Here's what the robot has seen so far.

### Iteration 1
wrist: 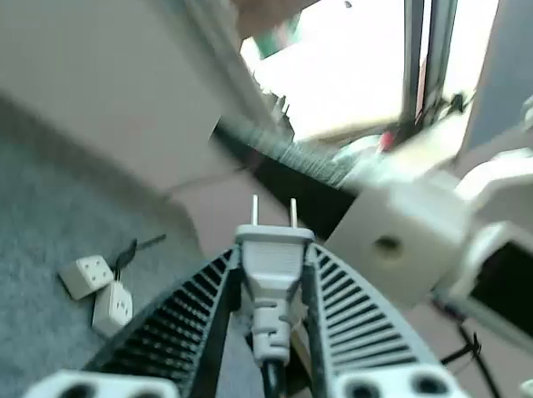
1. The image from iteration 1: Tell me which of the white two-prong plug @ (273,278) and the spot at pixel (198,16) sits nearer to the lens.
The white two-prong plug @ (273,278) is in front.
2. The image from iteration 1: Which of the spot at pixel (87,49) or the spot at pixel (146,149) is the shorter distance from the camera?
That would be the spot at pixel (87,49).

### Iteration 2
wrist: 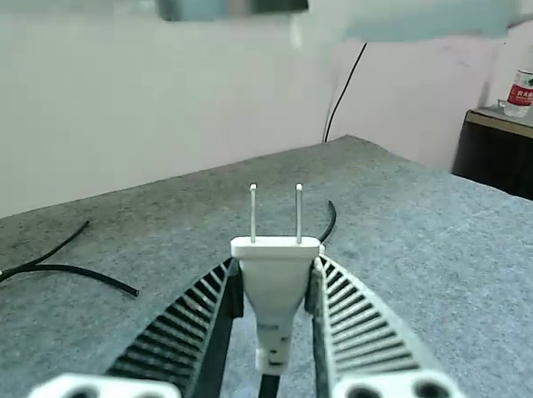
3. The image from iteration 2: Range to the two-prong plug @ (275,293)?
Roughly 129 mm.
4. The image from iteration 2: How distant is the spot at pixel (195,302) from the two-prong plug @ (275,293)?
About 32 mm, straight-line.
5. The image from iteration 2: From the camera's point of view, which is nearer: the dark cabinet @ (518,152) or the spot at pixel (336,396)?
Closer: the spot at pixel (336,396)
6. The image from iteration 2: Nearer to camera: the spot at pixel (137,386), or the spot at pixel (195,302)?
The spot at pixel (137,386), it seems.
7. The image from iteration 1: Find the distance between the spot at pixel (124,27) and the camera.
Approximately 480 mm.
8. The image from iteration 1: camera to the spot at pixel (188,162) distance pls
Depth: 753 mm.
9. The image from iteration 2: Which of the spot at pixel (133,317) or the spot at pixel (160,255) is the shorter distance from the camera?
The spot at pixel (133,317), it seems.
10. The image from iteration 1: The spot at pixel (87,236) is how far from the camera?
About 450 mm from the camera.
